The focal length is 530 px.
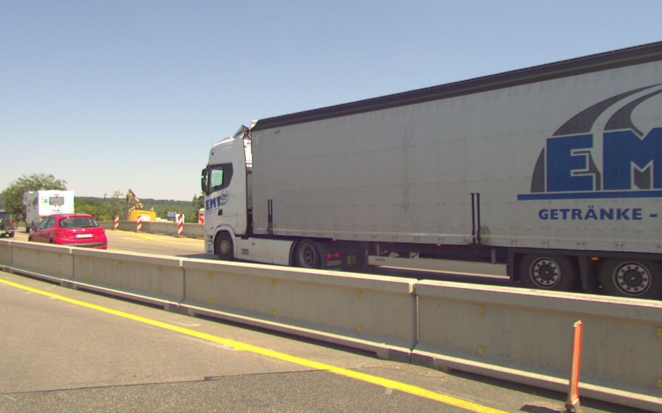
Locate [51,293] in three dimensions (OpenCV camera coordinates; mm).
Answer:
(-5570, 1691, 10238)

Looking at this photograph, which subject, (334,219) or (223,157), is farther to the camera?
(223,157)

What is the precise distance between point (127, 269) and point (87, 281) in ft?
5.16

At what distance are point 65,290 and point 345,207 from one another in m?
6.19

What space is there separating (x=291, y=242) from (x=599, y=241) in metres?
8.14

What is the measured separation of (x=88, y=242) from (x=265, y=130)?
6.68m

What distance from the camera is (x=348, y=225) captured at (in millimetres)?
12157

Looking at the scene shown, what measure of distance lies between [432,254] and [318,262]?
3.03 meters

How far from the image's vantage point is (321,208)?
1271cm

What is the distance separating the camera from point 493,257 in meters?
10.0

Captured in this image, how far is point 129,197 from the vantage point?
61.8 meters

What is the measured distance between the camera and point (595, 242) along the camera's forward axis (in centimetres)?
867

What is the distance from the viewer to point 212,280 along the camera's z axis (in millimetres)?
7266

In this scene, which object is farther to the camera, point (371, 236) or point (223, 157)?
point (223, 157)

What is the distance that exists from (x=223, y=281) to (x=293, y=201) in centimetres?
637

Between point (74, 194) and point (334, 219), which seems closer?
point (334, 219)

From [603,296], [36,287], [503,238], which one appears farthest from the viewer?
[36,287]

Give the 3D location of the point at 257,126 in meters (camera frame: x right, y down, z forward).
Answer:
(-2.05, -2.17, 14.65)

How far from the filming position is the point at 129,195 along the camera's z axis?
61793mm

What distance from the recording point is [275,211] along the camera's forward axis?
13.8m

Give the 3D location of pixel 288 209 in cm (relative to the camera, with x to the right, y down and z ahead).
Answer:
(-109, 7, 1351)

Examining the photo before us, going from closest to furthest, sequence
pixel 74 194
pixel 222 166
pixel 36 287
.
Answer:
pixel 36 287, pixel 222 166, pixel 74 194

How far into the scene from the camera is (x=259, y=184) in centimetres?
1445
